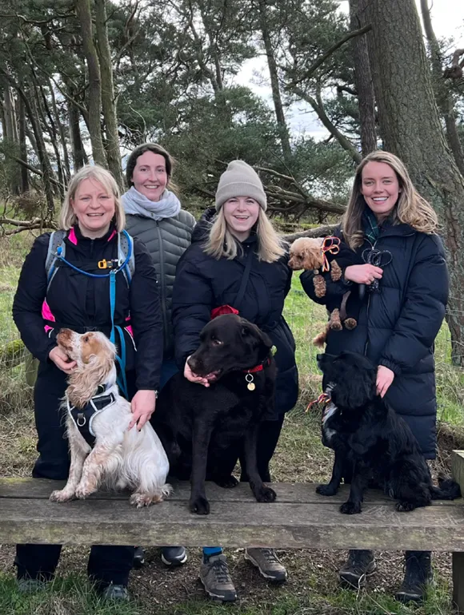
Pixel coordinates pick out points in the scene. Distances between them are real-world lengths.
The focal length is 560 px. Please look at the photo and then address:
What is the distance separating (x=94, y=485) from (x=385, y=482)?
146cm

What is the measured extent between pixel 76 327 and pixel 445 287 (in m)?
1.88

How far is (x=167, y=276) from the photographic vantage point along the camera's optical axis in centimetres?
332

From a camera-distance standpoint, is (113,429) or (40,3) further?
(40,3)

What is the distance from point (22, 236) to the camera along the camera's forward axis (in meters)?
12.2

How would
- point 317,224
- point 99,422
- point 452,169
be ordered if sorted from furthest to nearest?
point 317,224, point 452,169, point 99,422

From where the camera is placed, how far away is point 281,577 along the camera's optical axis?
3.16 metres

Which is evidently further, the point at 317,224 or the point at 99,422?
the point at 317,224

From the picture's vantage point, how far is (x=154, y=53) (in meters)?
18.0

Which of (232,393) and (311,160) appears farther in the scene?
(311,160)

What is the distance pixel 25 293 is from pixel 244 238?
118 centimetres

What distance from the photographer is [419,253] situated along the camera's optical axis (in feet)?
9.57

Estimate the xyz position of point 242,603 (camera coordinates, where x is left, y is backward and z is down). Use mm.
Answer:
(-53, -3006, 1584)

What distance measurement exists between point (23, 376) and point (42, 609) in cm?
313

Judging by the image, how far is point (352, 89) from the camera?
13797 millimetres

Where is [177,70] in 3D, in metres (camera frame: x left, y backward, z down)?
(1.79, -18.36, -7.74)

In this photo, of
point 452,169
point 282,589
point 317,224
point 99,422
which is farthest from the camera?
point 317,224

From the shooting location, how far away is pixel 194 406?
2.82 metres

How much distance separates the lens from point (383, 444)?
9.08 feet

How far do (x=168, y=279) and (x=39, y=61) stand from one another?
13119 mm

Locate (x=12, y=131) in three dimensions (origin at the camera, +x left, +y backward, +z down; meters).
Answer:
(8.17, -20.92, -6.56)

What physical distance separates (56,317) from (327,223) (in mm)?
8286

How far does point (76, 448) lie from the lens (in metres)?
2.72
